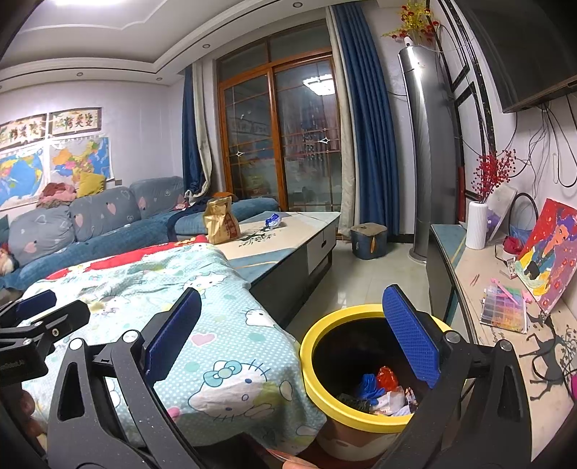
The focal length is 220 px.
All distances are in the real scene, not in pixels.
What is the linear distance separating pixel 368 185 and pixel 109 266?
1.99 meters

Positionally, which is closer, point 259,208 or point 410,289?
point 410,289

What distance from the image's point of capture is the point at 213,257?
0.56m

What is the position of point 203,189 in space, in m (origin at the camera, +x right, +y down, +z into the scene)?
(-1.082, -0.578, 2.675)

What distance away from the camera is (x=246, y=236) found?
130.7cm

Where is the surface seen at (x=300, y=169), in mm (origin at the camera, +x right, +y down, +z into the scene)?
(140, -774, 2569)

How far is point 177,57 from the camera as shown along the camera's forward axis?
2.06 meters

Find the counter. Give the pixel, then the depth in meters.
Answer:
(289, 235), 1.246 meters

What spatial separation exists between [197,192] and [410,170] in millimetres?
2462

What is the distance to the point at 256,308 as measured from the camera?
359 mm

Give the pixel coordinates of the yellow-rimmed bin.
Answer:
[325, 384]

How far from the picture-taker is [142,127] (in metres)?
2.63

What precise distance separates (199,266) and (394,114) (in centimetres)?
208.0

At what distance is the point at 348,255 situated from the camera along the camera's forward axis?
1907 mm

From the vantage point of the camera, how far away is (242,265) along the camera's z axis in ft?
2.96

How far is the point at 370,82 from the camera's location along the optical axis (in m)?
1.59

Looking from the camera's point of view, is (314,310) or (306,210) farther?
(306,210)

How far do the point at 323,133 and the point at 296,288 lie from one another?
1869 mm

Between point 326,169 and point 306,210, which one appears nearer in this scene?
point 326,169
